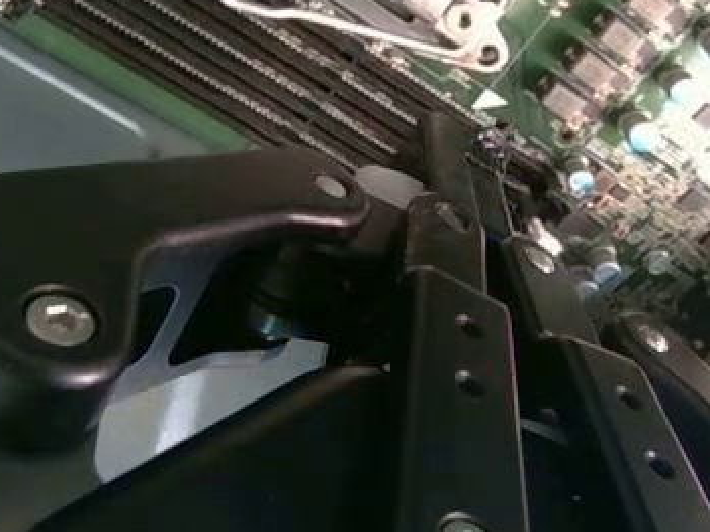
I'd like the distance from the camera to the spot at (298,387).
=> 3.3 in
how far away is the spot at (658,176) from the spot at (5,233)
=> 7.2 in
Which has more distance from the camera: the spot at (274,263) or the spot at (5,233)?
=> The spot at (274,263)
